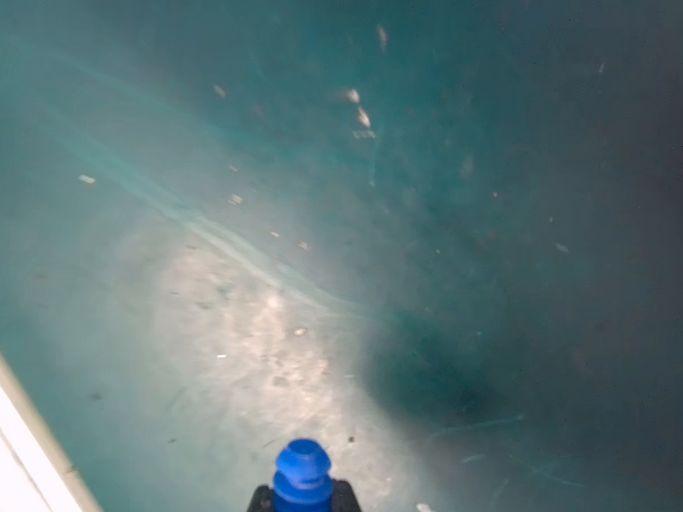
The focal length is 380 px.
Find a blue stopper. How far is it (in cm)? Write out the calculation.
Pixel: (302, 481)
Opposite edges: (274, 502), (330, 502)
Span in pixels = 330 − 274 = 56 px
Actual span ≈ 1.3 cm
Distance = focal length × actual span ÷ span in pixels = 380 × 1.3 ÷ 56 = 8.8 cm
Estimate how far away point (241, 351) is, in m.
0.154
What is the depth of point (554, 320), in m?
0.125
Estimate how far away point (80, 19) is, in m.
0.164
